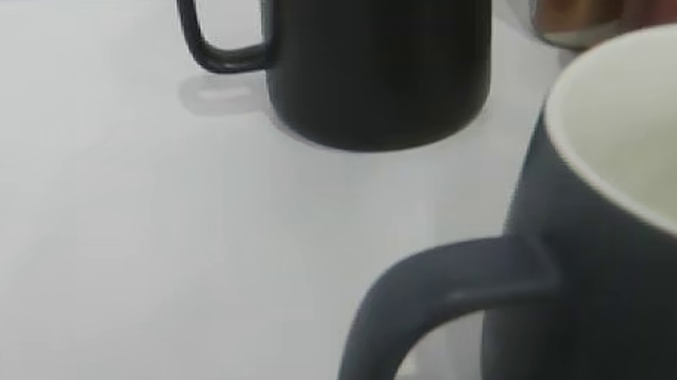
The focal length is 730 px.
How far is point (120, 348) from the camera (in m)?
0.199
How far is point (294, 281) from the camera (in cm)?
21.7
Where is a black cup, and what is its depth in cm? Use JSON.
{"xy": [373, 55], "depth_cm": 24.9}
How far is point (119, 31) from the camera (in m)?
0.370
